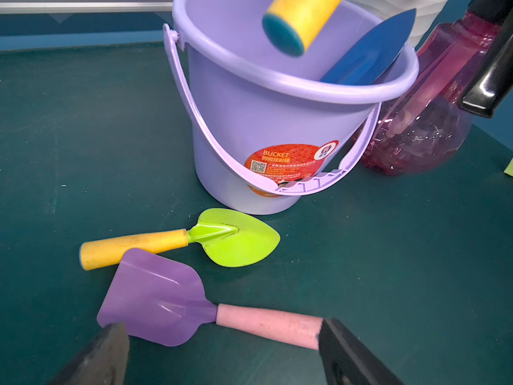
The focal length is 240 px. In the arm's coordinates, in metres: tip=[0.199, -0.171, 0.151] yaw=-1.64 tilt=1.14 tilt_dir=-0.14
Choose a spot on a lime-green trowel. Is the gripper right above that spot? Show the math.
Lime-green trowel: pixel (237, 239)
Going straight down, the gripper lands at: (199, 359)
Error right in the picture ≈ 0.032 m
Error up in the picture ≈ 0.094 m
Picture right, in the arm's axes = (cos(yaw), sin(yaw)) = (cos(-1.64), sin(-1.64)) = (-0.069, -0.998)
Picture up, in the arm's axes = (-sin(yaw), cos(yaw)) = (0.998, -0.069)
Move = error right · picture right + error up · picture up = 0.032 · (-0.069, -0.998) + 0.094 · (0.998, -0.069) = (0.092, -0.038) m
Target = tip + move = (0.199, -0.171) + (0.092, -0.038) = (0.291, -0.209) m
Distance to move = √(0.092² + (-0.038)²) = 0.100 m
Lined up (within 0.02 m)? 0.100 ≥ 0.02, so no
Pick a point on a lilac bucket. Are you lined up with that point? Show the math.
Lilac bucket: pixel (275, 121)
Going straight down, the gripper lands at: (199, 359)
Error right in the picture ≈ 0.036 m
Error up in the picture ≈ 0.119 m
Picture right, in the arm's axes = (cos(yaw), sin(yaw)) = (cos(-1.64), sin(-1.64)) = (-0.069, -0.998)
Picture up, in the arm's axes = (-sin(yaw), cos(yaw)) = (0.998, -0.069)
Move = error right · picture right + error up · picture up = 0.036 · (-0.069, -0.998) + 0.119 · (0.998, -0.069) = (0.116, -0.044) m
Target = tip + move = (0.199, -0.171) + (0.116, -0.044) = (0.315, -0.215) m
Distance to move = √(0.116² + (-0.044)²) = 0.124 m
Lined up (within 0.02 m)? 0.124 ≥ 0.02, so no
